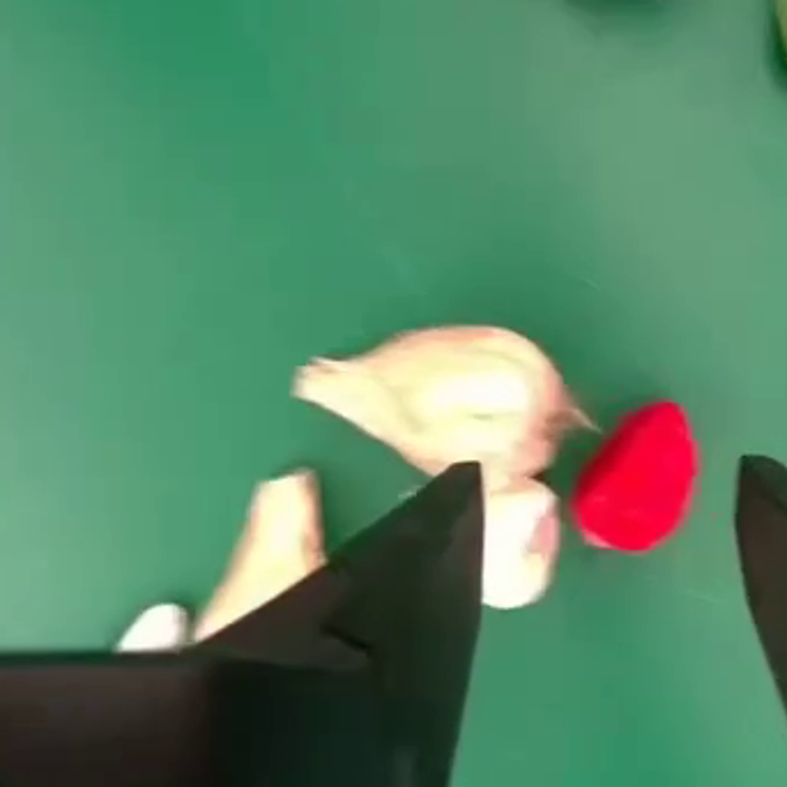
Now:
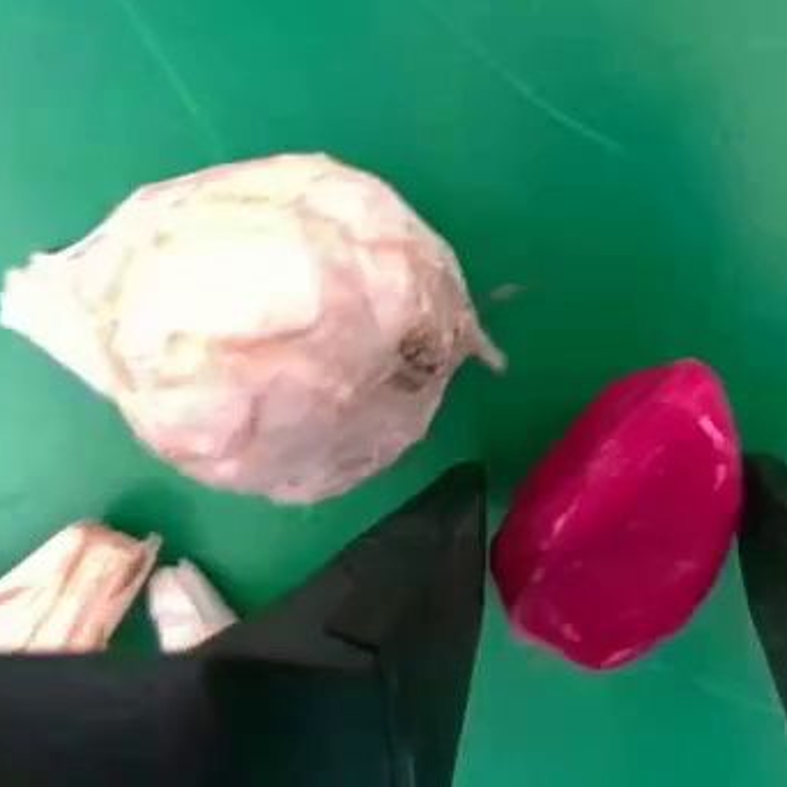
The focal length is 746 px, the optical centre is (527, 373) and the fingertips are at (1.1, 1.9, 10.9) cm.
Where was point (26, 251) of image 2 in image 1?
[311, 356]
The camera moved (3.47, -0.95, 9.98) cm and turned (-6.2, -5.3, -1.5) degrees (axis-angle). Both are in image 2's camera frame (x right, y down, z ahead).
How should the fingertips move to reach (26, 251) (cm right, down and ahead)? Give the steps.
In image 1: (311, 356)
Lens distortion: small
Corrected for the turn = (311, 356) rotated by (6.2, 5.3, 1.5) degrees = (384, 271)
Parallax in x = 384 - 26 = 358 px
Pixels from centre = 384 - 527 = -143 px
Depth = (focal length * move right - pixels from centre * move ahead) / parallax = (746 * 3.47 - (-143) * 9.98) / 358 = (2588.62 - (-1427.14)) / 358 = 4015.76 / 358 = 11.2 cm
Right of the camera = (x - centre x) * depth / focal length = (26 - 527) * 11.2 / 746 = -7.5 cm
Down from the camera = (y - centre y) * depth / focal length = (251 - 373) * 11.2 / 746 = -1.8 cm
Offset = (right, down, depth) - fingertips = (-7.5, -1.8, 11.2) - (1.1, 1.9, 10.9) = (-8.6, -3.7, 0.3) cm
Between the fingers? no
